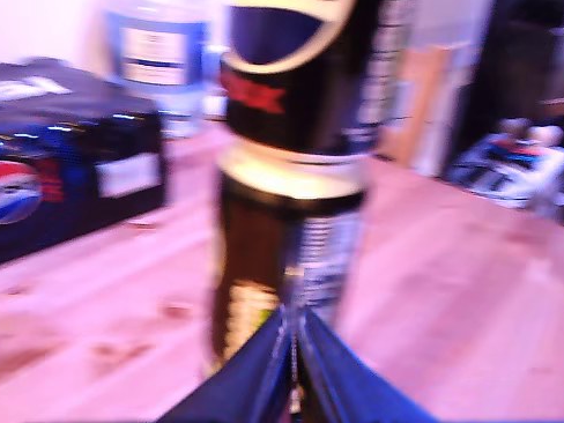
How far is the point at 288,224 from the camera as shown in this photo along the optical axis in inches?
7.54

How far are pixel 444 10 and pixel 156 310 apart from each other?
1.544 m

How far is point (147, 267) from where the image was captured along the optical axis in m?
0.507

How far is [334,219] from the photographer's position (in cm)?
19.4

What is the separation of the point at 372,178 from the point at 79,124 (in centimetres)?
42.1

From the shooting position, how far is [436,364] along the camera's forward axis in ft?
1.438

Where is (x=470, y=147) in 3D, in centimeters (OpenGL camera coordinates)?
(69.7, 23.7, -194.4)

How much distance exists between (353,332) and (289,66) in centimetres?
33.8

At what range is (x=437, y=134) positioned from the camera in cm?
144.9

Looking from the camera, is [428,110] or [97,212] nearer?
[97,212]

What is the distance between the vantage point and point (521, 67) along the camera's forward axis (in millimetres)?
2537

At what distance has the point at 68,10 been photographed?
2.368ft

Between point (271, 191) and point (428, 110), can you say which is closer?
point (271, 191)

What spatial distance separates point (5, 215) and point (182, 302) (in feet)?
0.575

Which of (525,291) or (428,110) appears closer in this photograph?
(525,291)

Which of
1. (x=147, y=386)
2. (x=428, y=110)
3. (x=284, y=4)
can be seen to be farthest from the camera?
(x=428, y=110)

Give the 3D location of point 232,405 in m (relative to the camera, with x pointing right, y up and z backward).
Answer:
(-0.008, -0.031, -0.084)

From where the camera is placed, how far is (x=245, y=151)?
0.633 ft

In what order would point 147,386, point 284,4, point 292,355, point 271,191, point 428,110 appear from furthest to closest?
1. point 428,110
2. point 147,386
3. point 271,191
4. point 284,4
5. point 292,355

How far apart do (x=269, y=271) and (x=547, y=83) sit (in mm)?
2663

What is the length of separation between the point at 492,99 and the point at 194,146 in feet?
7.361

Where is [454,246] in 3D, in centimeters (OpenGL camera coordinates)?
(20.1, -4.1, -61.4)

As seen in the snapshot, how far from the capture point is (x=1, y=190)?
45.6 centimetres
